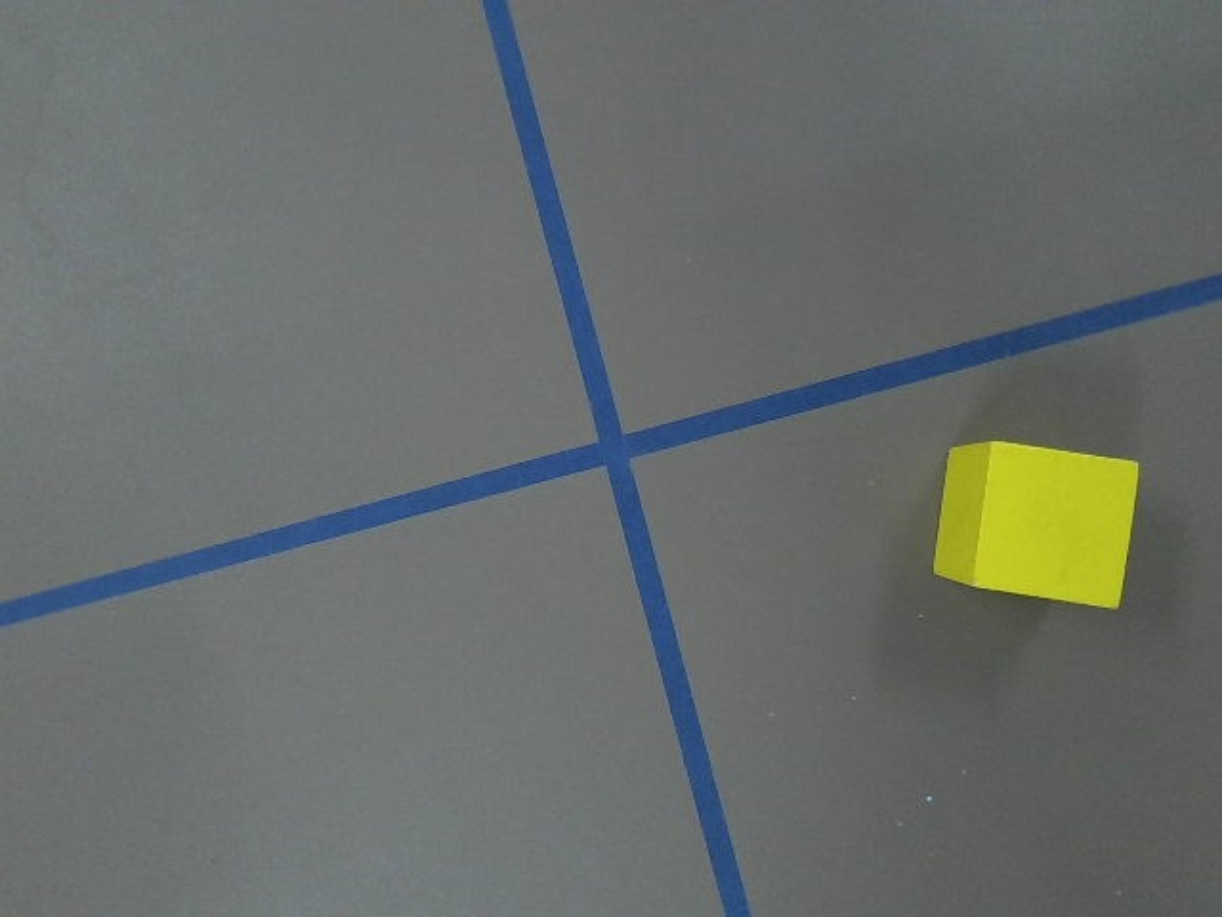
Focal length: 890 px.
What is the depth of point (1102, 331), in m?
0.35
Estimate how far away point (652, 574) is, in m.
0.36
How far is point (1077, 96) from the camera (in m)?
0.35
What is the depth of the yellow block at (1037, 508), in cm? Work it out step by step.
Real size ≈ 4.9 cm
Endpoints: (1025, 593), (1046, 450)
Size in pixels = √((1046 − 1025)² + (593 − 450)²) = 145 px
Distance = focal length × real size ÷ size in pixels = 890 × 4.9 ÷ 145 = 30.1 cm
